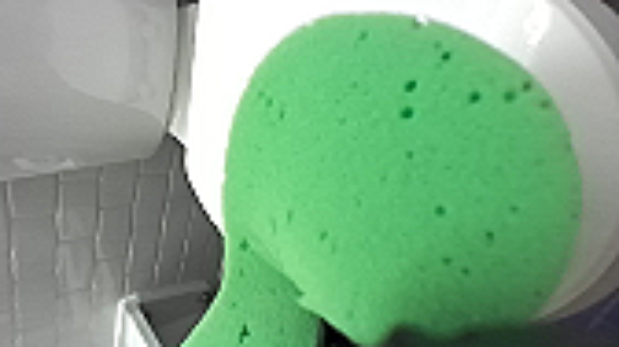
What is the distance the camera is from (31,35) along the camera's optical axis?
0.41 meters

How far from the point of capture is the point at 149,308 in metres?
0.98

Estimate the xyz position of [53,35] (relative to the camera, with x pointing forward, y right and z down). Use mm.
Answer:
(422, -327, -186)

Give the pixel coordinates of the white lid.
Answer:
[222,75]

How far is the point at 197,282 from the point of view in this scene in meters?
1.09

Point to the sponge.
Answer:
(407, 186)

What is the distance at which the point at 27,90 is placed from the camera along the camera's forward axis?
1.403 feet

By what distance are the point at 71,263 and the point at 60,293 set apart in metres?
0.09

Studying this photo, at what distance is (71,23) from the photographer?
430 millimetres

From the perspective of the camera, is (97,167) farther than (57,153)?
Yes

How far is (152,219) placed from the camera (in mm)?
882

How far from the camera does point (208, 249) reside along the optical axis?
41.49 inches

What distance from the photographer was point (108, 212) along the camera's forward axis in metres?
0.79

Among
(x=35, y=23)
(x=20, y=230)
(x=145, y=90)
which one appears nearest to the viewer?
(x=35, y=23)

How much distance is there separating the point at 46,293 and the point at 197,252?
0.39 meters

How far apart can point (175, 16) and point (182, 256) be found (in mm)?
732

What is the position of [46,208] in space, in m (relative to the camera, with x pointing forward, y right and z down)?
(0.695, -0.554, 0.070)

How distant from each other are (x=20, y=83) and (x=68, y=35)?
8.8 cm

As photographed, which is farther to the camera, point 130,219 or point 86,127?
point 130,219
